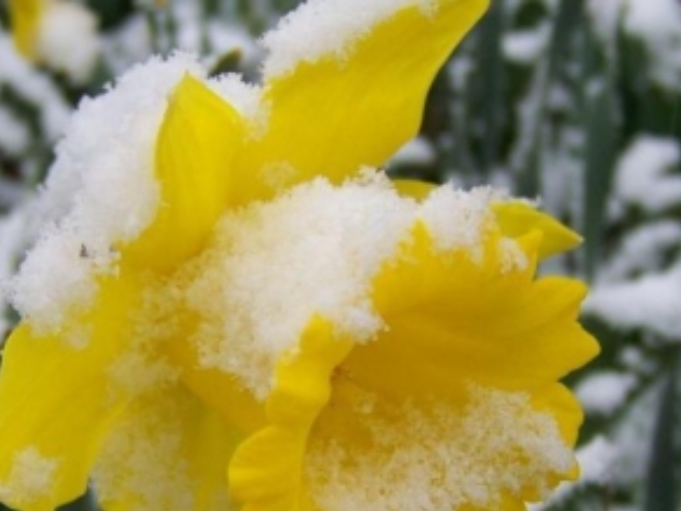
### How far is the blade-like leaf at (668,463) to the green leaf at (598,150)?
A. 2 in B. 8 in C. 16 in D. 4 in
A

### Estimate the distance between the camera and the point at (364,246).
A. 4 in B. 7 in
B

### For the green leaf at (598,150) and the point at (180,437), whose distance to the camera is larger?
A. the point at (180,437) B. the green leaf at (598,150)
B

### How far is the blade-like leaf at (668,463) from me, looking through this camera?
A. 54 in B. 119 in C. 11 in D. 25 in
C

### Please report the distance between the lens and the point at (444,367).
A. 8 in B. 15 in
A

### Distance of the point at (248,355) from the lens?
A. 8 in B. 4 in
A

